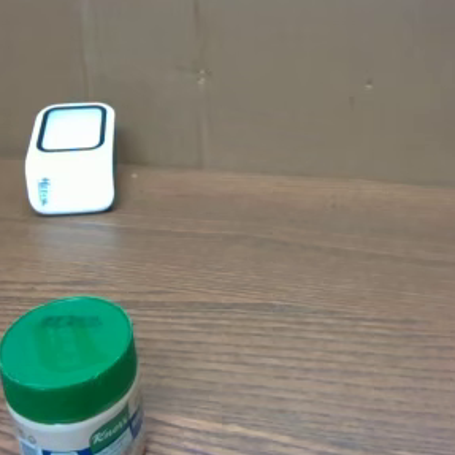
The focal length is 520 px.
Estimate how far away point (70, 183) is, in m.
0.534
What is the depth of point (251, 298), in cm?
41.5
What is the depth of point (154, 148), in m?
0.667
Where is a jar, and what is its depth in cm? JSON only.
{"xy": [68, 351], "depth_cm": 24.7}
